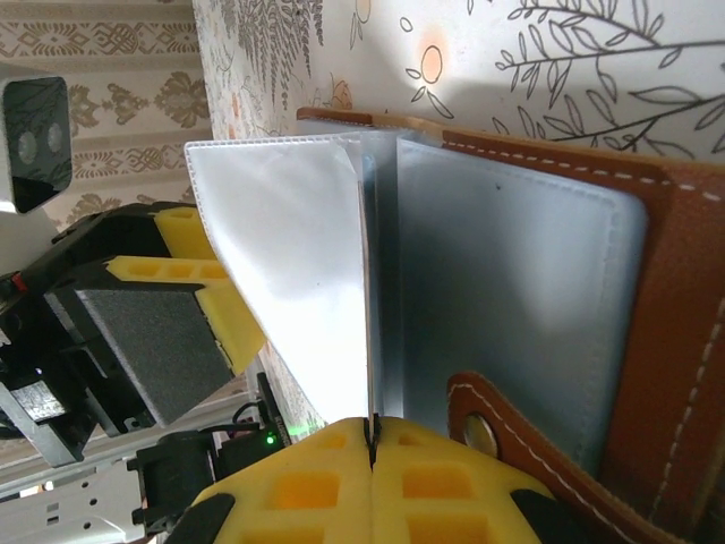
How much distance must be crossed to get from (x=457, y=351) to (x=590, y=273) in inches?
1.74

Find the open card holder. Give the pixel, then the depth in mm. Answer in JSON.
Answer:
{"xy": [668, 283], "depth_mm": 56}

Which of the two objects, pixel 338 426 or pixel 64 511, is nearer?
pixel 338 426

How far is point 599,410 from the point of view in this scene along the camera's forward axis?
0.069 metres

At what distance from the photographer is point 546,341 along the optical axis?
7.8 cm

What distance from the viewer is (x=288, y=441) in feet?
1.505

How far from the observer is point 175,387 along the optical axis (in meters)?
0.152

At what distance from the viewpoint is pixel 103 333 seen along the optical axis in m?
0.140

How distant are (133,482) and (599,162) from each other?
474 mm

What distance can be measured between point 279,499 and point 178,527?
17 mm

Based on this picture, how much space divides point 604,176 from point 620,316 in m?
0.020

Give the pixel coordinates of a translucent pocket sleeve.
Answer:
(289, 261)

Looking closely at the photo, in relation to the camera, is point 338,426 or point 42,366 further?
point 42,366

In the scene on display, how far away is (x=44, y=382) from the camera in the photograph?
139 mm

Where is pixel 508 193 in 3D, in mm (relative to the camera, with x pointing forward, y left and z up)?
(80, -26, 14)

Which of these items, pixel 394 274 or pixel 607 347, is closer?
pixel 607 347

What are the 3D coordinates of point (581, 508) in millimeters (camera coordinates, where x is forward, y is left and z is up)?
(64, -32, -35)

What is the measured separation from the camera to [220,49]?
0.351 meters

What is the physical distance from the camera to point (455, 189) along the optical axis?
0.093 m
